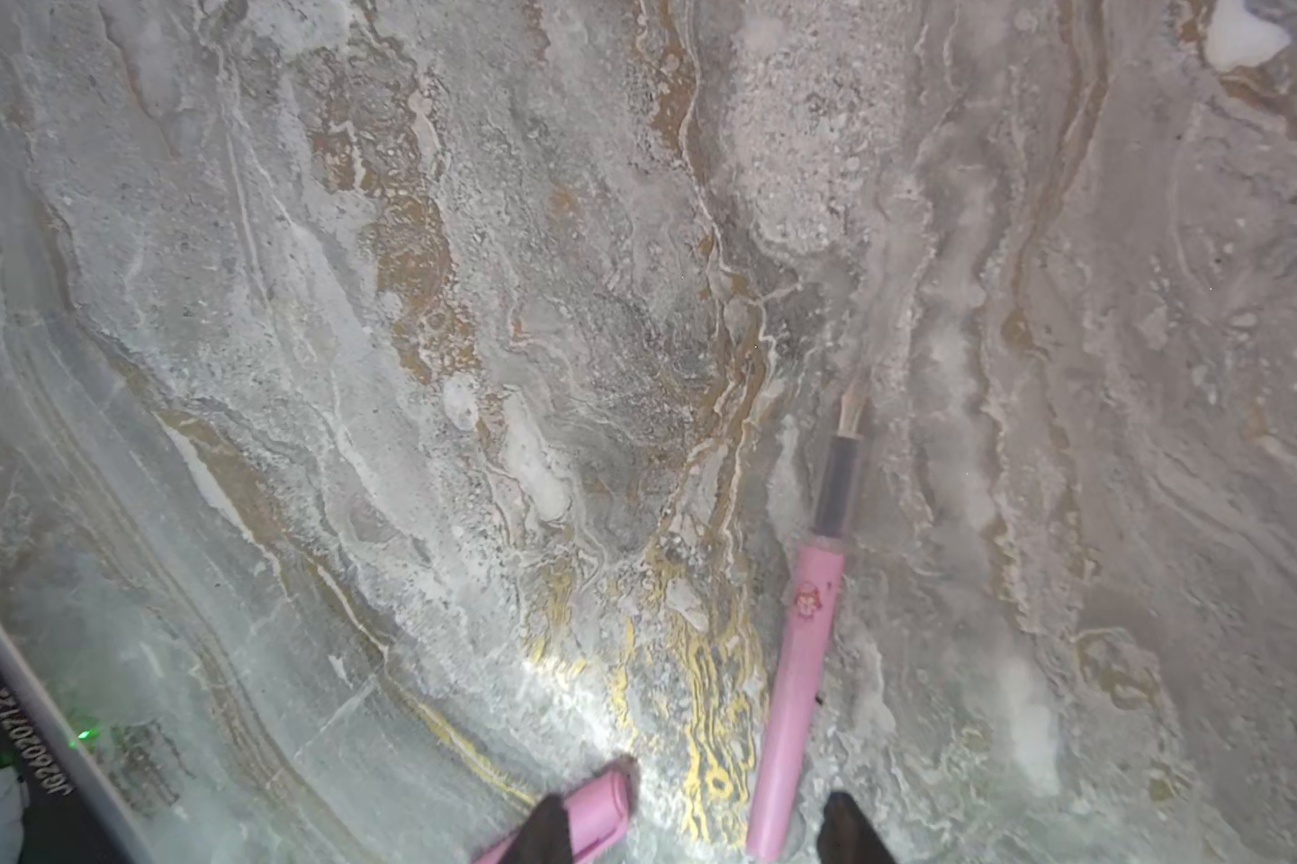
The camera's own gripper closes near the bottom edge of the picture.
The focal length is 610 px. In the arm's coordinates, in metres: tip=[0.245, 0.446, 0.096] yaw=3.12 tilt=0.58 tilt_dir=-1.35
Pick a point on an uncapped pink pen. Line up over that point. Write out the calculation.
Uncapped pink pen: at (798, 688)
Spot straight below the gripper: (732, 706)
Gap right in the picture ≈ 0.019 m
Gap up in the picture ≈ 0.007 m
Picture right, in the arm's axes = (cos(yaw), sin(yaw)) = (cos(3.12), sin(3.12)) = (-1.000, 0.022)
Picture up, in the arm's axes = (-sin(yaw), cos(yaw)) = (-0.022, -1.000)
Move = gap right × picture right + gap up × picture up = 0.019 × (-1.000, 0.022) + 0.007 × (-0.022, -1.000) = (-0.019, -0.007) m
Goal = tip + move = (0.245, 0.446) + (-0.019, -0.007) = (0.226, 0.439) m
Distance to move = √((-0.019)² + (-0.007)²) = 0.02025 m
Lined up to begin with (within 0.02 m)? 0.02025 ≥ 0.02, so no
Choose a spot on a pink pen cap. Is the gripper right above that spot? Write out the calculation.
Pink pen cap: at (595, 818)
Spot straight below the gripper: (732, 706)
Gap right in the picture ≈ -0.037 m
Gap up in the picture ≈ -0.029 m
Picture right, in the arm's axes = (cos(yaw), sin(yaw)) = (cos(3.12), sin(3.12)) = (-1.000, 0.022)
Picture up, in the arm's axes = (-sin(yaw), cos(yaw)) = (-0.022, -1.000)
Move = gap right × picture right + gap up × picture up = -0.037 × (-1.000, 0.022) + (-0.029) × (-0.022, -1.000) = (0.038, 0.028) m
Goal = tip + move = (0.245, 0.446) + (0.038, 0.028) = (0.283, 0.474) m
Distance to move = √(0.038² + 0.028²) = 0.047 m
Lined up (within 0.02 m)? 0.047 ≥ 0.02, so no
